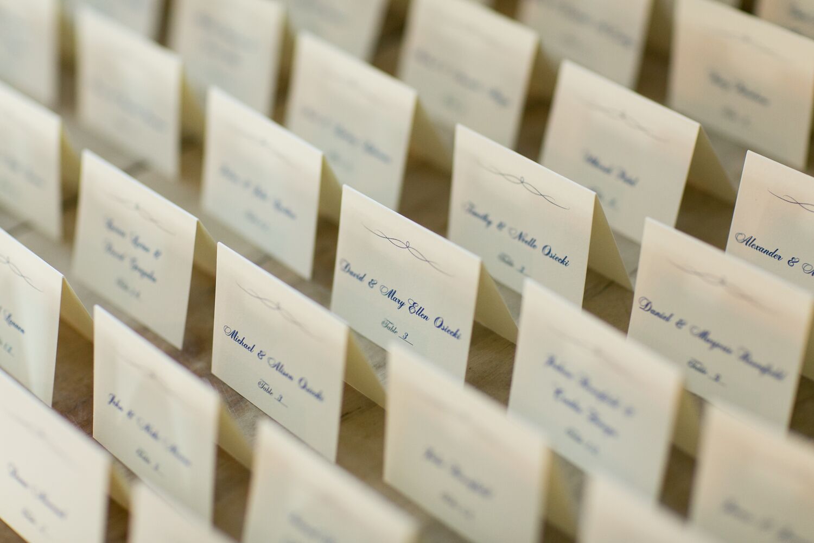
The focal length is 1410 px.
Looking through the camera, the ivory folded escort card at 593,391 is about 0.603 m away.
At full length, the ivory folded escort card at 593,391 measures close to 0.098 m.
